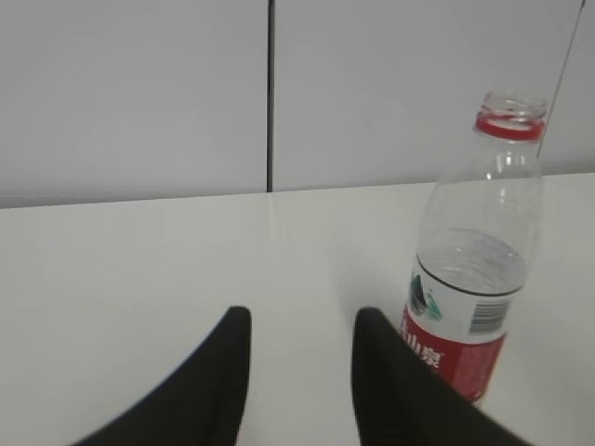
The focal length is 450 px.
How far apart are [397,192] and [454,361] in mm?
360

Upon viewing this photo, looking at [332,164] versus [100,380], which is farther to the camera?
[332,164]

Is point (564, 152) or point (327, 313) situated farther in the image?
point (564, 152)

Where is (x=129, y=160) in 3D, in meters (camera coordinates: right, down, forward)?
(-0.198, -0.058, 0.532)

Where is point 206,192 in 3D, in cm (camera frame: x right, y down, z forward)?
(-11.9, -2.2, 58.1)

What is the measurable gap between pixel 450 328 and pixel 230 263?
0.777 feet

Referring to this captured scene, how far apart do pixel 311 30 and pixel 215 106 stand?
0.138 meters

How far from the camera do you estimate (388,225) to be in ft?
1.760

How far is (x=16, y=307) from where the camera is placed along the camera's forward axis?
0.366 m

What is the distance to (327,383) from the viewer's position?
1.079 feet

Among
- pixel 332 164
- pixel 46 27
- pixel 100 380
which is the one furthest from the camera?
pixel 332 164

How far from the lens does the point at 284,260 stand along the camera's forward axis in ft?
1.504

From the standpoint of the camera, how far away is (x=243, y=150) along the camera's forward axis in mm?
562

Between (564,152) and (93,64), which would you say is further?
(564,152)

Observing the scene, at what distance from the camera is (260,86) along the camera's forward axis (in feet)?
1.732

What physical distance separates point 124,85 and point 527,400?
1.531 feet

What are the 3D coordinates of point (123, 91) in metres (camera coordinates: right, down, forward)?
(-0.189, -0.127, 0.490)

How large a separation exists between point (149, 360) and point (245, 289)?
10.8 centimetres

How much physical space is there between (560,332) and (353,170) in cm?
31.5

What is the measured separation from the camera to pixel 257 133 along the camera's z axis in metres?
0.556

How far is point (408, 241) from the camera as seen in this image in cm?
50.5

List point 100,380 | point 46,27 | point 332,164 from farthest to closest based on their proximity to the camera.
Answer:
point 332,164, point 46,27, point 100,380

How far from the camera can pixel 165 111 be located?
20.24 inches
